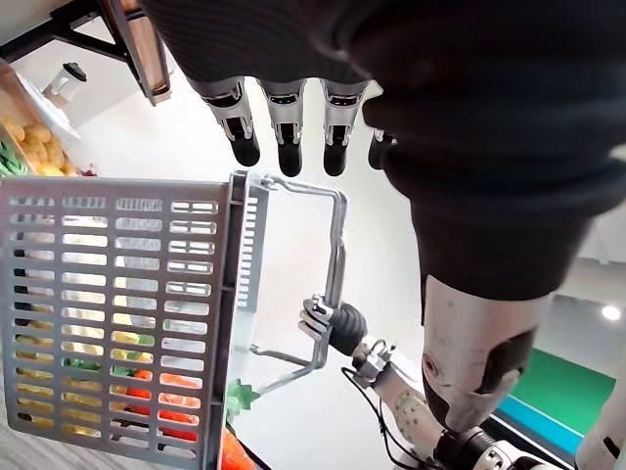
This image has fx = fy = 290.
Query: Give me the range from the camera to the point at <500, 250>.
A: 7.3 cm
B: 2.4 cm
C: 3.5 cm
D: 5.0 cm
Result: A
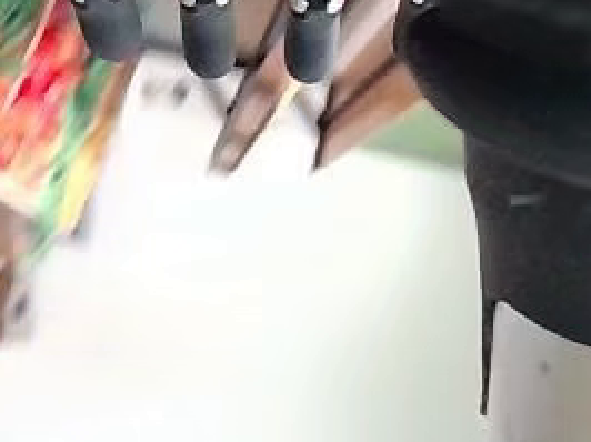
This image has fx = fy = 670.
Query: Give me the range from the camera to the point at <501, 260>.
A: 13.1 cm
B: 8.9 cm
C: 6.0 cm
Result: B
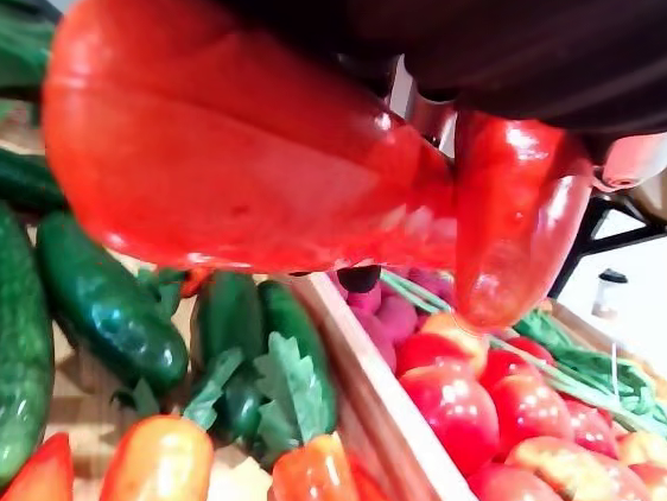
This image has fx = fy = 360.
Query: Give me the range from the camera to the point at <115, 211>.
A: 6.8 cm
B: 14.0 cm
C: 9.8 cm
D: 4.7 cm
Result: A
